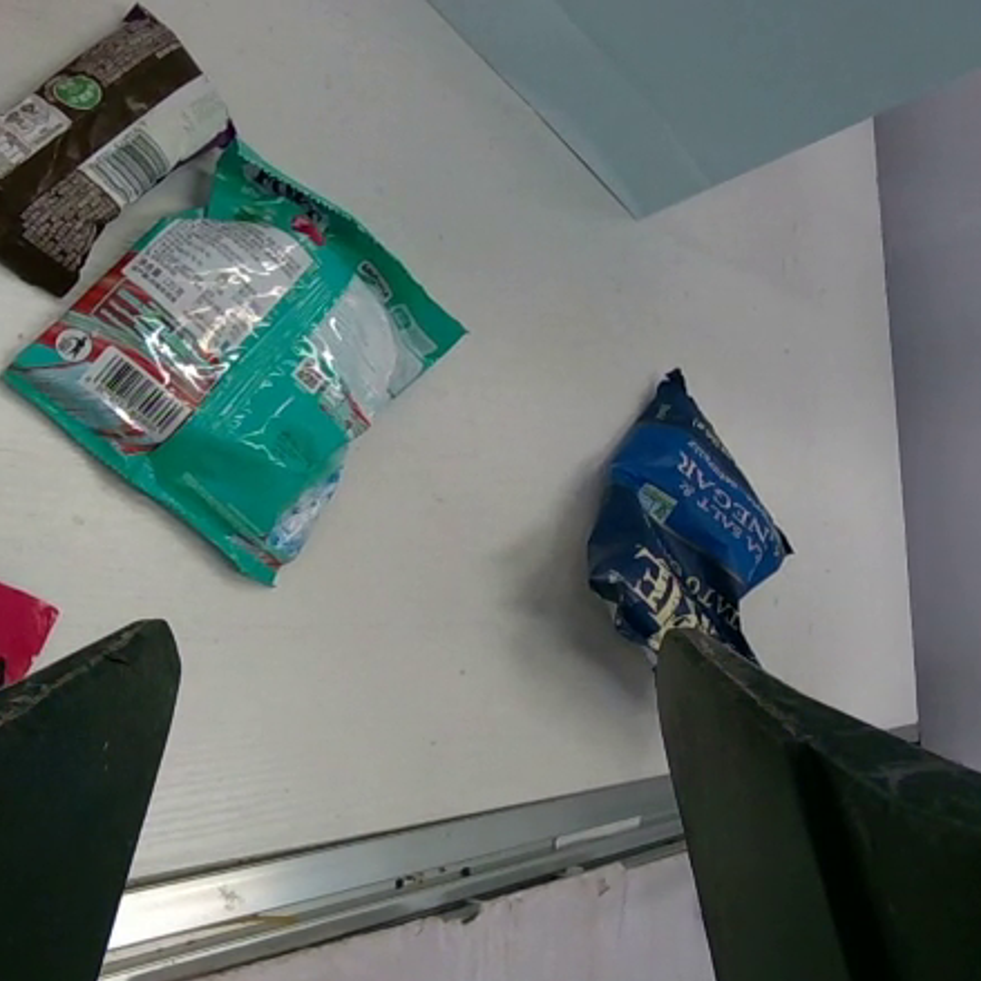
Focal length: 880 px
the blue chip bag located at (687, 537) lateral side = right
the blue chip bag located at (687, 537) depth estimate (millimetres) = 491
